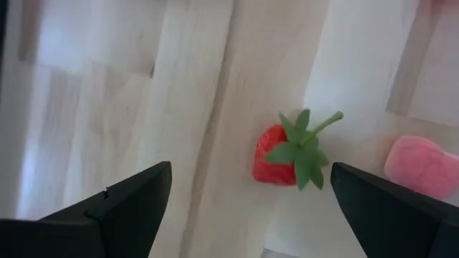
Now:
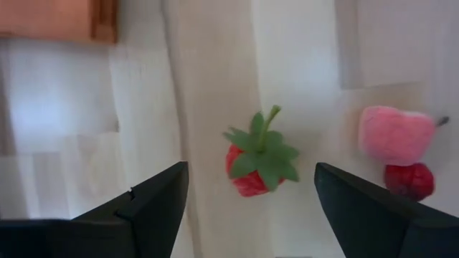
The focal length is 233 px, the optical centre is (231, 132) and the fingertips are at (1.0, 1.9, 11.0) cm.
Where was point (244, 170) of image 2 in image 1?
[278, 158]
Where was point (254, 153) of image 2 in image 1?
[295, 146]
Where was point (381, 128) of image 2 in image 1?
[418, 159]
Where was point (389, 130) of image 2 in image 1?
[426, 162]
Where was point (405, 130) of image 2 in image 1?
[441, 168]
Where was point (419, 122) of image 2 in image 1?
[456, 165]
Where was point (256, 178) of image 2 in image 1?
[289, 170]
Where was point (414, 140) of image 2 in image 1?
[446, 180]
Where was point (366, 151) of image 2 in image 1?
[394, 177]
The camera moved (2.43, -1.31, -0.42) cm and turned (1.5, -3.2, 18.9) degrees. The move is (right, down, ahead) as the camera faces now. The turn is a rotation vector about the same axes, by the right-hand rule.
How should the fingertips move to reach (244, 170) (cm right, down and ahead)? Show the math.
Same point in image 1: (278, 158)
Lens distortion: small
Corrected for the turn = (278, 158) rotated by (-1.5, 3.2, -18.9) degrees = (299, 145)
Disparity in x = 299 - 244 = 55 px
Pixels from centre = 299 - 231 = 68 px
Depth = (focal length * move right - pixels from centre * move ahead) / disparity = (233 * 2.43 - 68 * (-0.42)) / 55 = (566.19 - (-28.56)) / 55 = 594.75 / 55 = 10.8 cm
Right of the camera = (x - centre x) * depth / focal length = (244 - 231) * 10.8 / 233 = 0.6 cm
Down from the camera = (y - centre y) * depth / focal length = (170 - 132) * 10.8 / 233 = 1.8 cm
From the fingertips = (right, down, depth) - fingertips = (0.6, 1.8, 10.8) - (1.0, 1.9, 11.0) = (-0.4, -0.1, -0.2) cm
Is that point where the fingertips would close? yes
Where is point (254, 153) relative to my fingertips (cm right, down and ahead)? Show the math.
Same point in image 1: (295, 146)
Lens distortion: small
Corrected for the turn = (295, 146) rotated by (-1.5, 3.2, -18.9) degrees = (311, 128)
Disparity in x = 311 - 254 = 57 px
Pixels from centre = 311 - 231 = 80 px
Depth = (focal length * move right - pixels from centre * move ahead) / disparity = (233 * 2.43 - 80 * (-0.42)) / 57 = (566.19 - (-33.6)) / 57 = 599.79 / 57 = 10.5 cm
Right of the camera = (x - centre x) * depth / focal length = (254 - 231) * 10.5 / 233 = 1.0 cm
Down from the camera = (y - centre y) * depth / focal length = (153 - 132) * 10.5 / 233 = 0.9 cm
From the fingertips = (right, down, depth) - fingertips = (1.0, 0.9, 10.5) - (1.0, 1.9, 11.0) = (0.0, -1.0, -0.5) cm
Is that point where the fingertips would close? maybe
